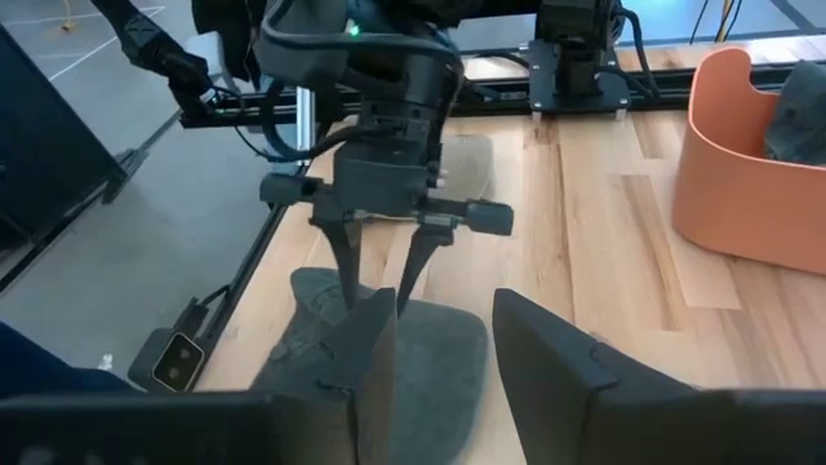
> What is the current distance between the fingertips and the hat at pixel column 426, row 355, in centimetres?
22.7
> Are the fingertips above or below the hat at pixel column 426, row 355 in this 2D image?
above
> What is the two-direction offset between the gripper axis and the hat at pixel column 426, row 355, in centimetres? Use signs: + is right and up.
0.2, -14.5
